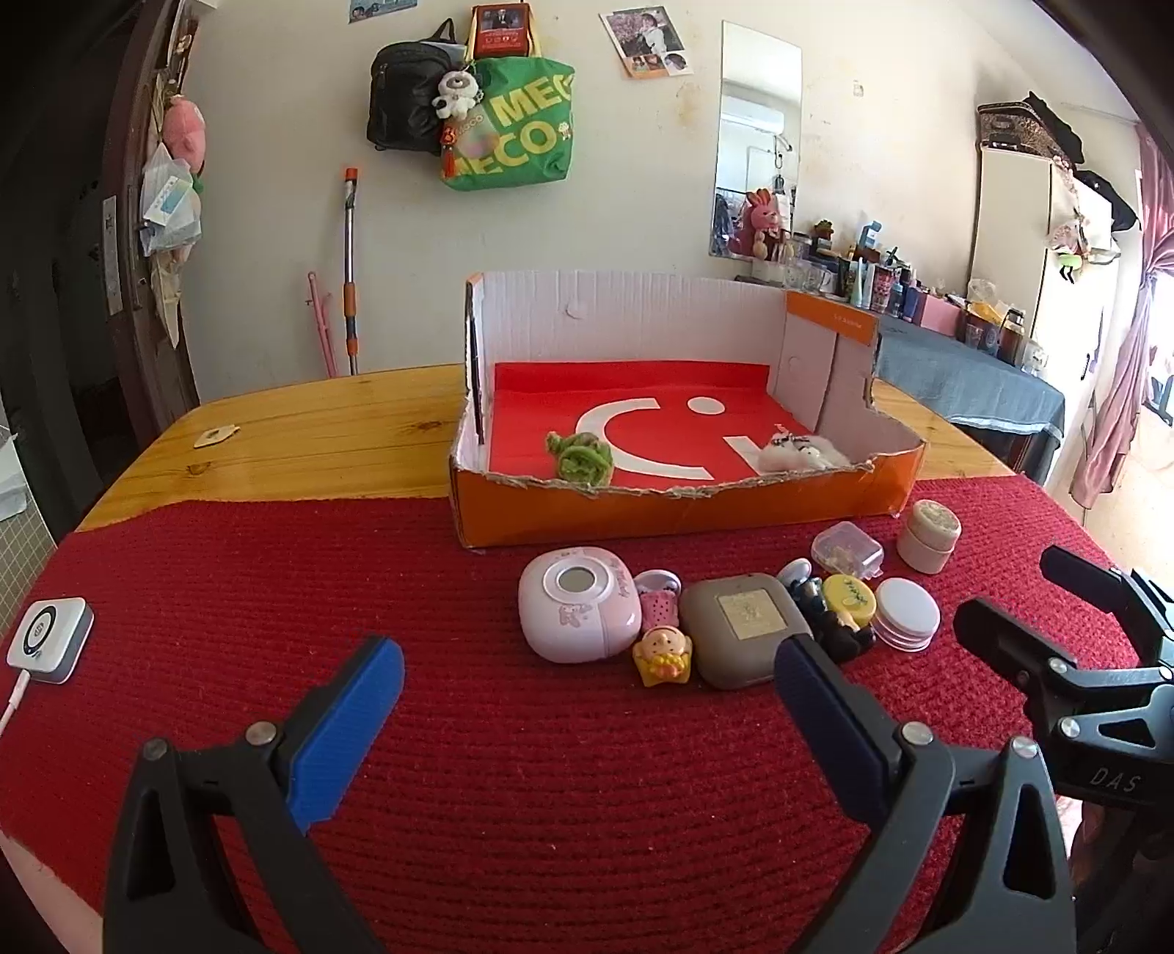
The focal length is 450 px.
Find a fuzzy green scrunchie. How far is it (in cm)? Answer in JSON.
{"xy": [580, 455], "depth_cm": 22.8}
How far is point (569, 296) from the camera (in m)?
0.342
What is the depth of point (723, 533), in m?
0.233
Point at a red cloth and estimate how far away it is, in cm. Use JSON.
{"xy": [527, 803], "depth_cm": 11.8}
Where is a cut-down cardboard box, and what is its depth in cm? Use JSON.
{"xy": [813, 349], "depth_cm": 33.4}
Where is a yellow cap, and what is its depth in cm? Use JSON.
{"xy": [845, 594], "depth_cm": 17.7}
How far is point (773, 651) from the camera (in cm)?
14.9
